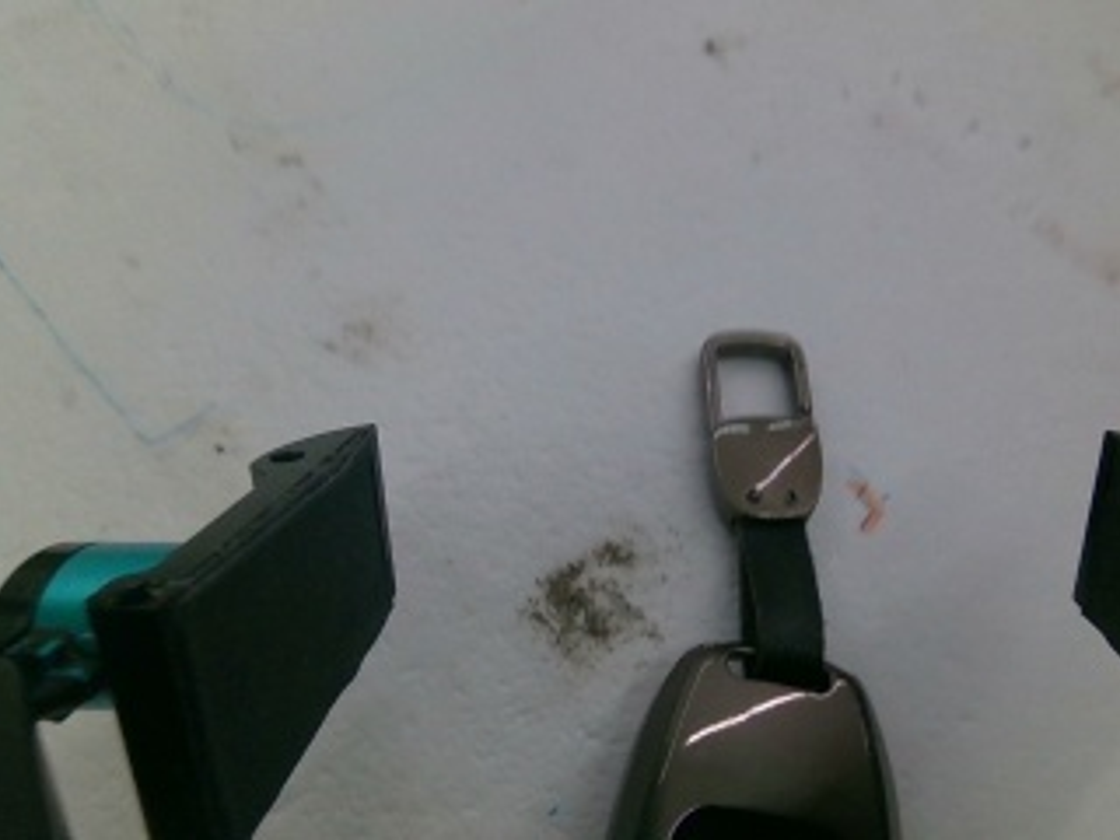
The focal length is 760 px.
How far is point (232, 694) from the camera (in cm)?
6.1
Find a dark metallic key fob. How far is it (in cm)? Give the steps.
Pixel: (757, 757)
Endpoints: (638, 742), (880, 742)
Apparent size = 880 - 638 = 242 px
Physical size ≈ 3.6 cm
Distance from the camera = focal length · physical size / apparent size = 760 · 3.6 / 242 = 11.3 cm
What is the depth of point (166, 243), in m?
0.167
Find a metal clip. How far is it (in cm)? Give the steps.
Pixel: (768, 453)
Endpoints: (712, 431), (810, 419)
Apparent size = √((810 - 712)² + (431 - 419)²) = 99 px
Physical size ≈ 1.9 cm
Distance from the camera = focal length · physical size / apparent size = 760 · 1.9 / 99 = 14.6 cm
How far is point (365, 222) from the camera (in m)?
0.174
